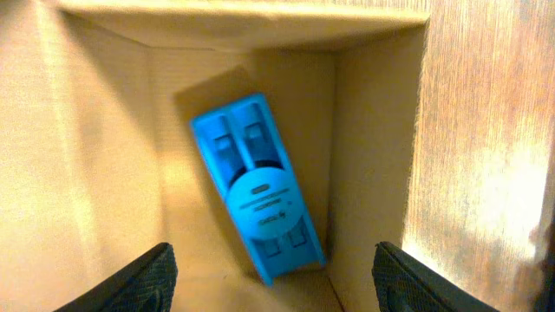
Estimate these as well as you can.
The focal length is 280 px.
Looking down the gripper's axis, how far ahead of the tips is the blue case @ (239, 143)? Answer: 3.9 inches from the fingertips.
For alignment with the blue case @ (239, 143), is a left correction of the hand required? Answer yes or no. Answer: yes
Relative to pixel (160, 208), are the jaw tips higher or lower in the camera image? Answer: The jaw tips are lower in the camera image.
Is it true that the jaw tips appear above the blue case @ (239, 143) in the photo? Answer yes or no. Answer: No.
